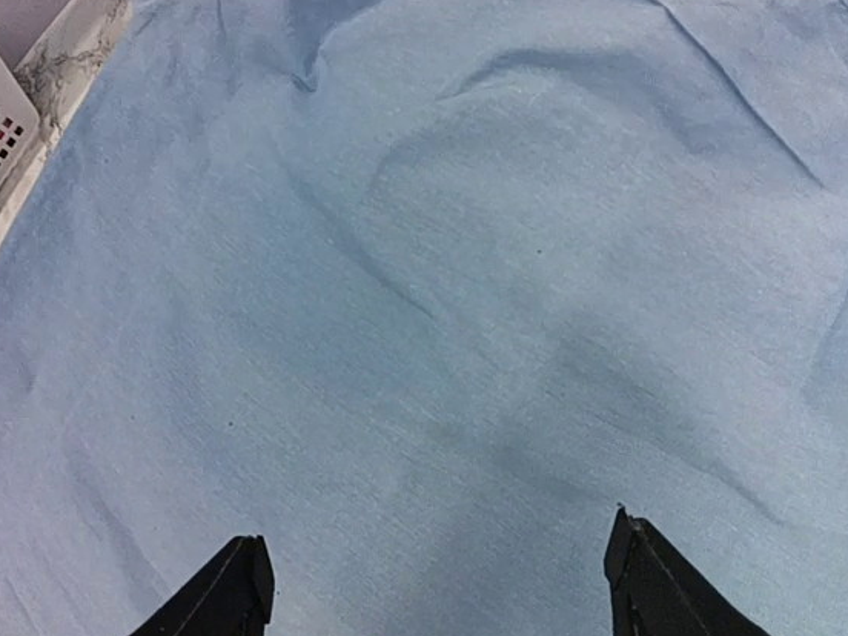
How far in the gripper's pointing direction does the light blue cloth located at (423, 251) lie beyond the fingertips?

0.126 m

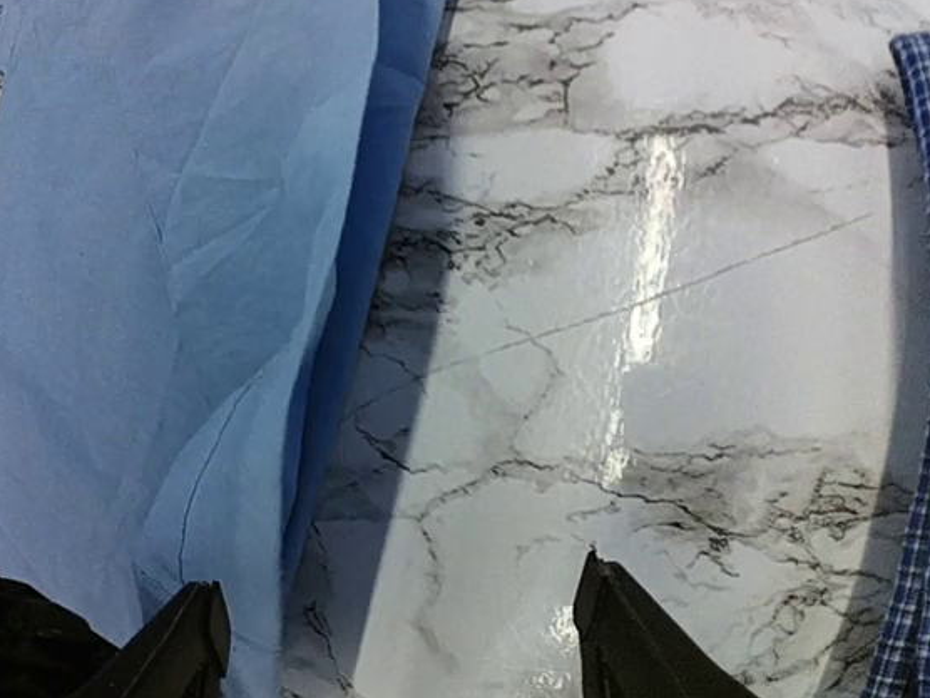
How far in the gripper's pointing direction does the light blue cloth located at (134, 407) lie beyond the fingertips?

0.134 m

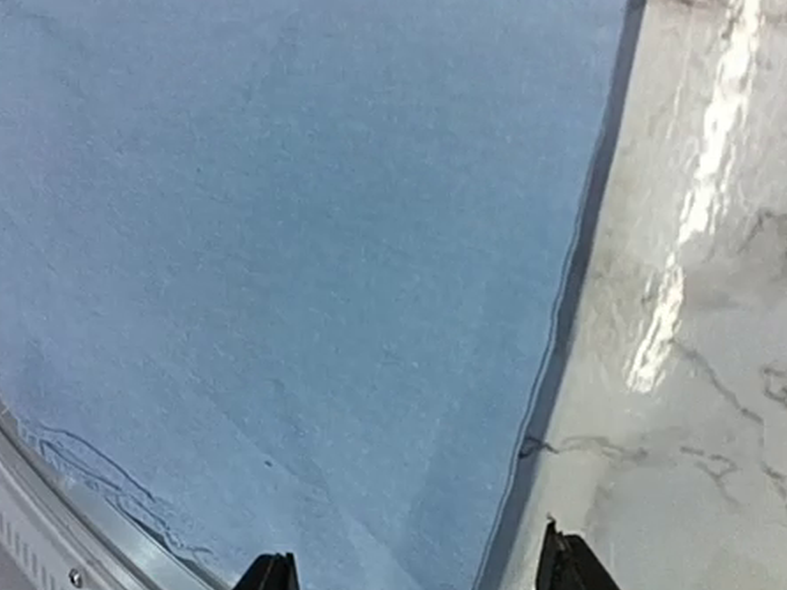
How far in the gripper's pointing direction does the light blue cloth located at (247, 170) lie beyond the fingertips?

0.113 m

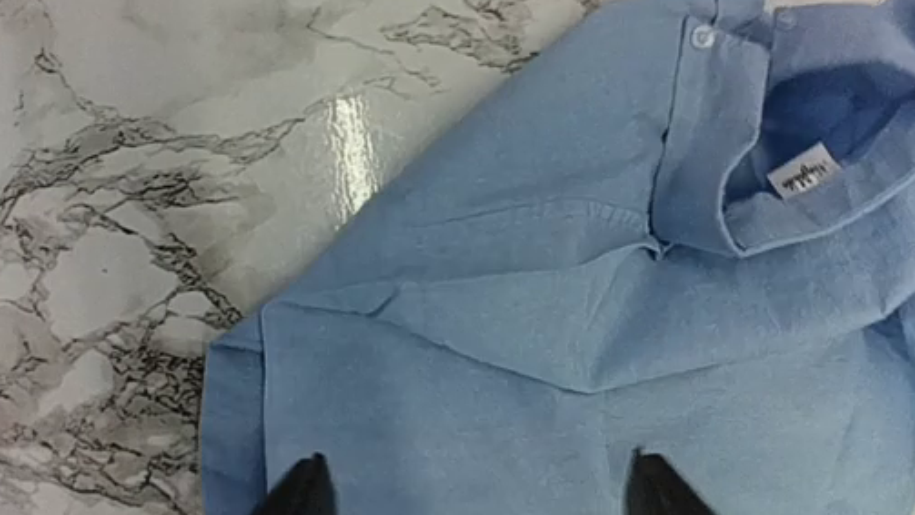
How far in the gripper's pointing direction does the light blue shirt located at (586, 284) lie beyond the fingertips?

0.126 m

